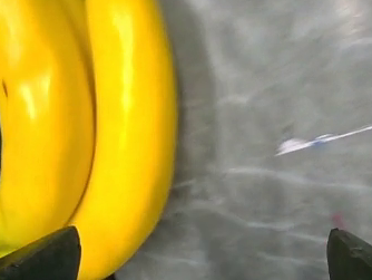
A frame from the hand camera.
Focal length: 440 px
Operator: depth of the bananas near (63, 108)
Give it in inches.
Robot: About 7.5 in.
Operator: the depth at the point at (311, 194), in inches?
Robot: About 8.7 in.
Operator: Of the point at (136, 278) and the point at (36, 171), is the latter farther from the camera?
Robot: No.
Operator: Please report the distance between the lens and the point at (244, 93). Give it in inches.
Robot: About 8.8 in.
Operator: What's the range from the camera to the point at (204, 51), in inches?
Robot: About 8.9 in.
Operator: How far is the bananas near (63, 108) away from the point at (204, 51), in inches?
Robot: About 3.0 in.
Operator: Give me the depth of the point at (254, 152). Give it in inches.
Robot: About 8.9 in.
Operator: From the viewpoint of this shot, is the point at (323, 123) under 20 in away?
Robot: Yes.
